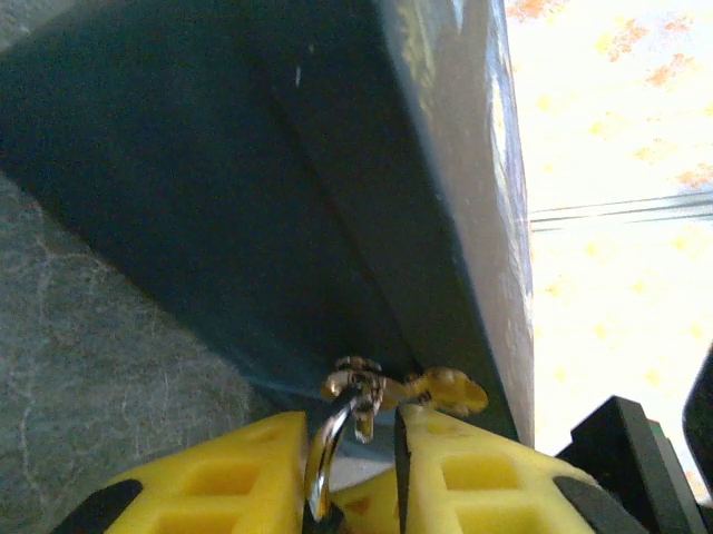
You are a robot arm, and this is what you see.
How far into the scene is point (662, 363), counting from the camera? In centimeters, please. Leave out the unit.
64.1
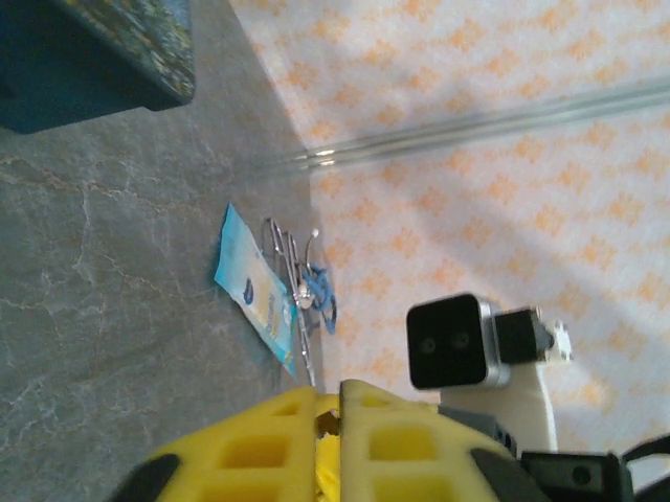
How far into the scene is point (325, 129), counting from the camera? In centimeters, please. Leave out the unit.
76.1
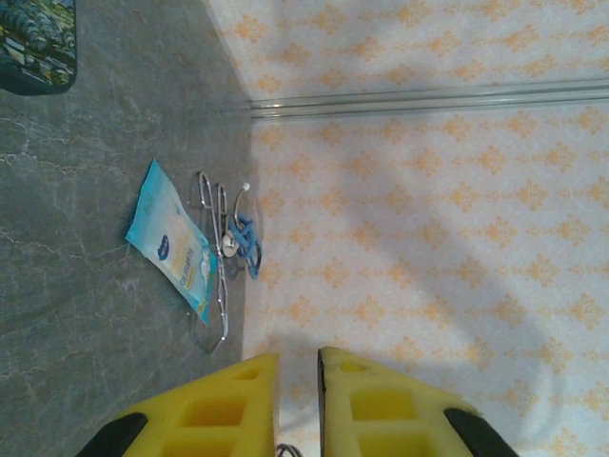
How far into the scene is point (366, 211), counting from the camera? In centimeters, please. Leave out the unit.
72.6
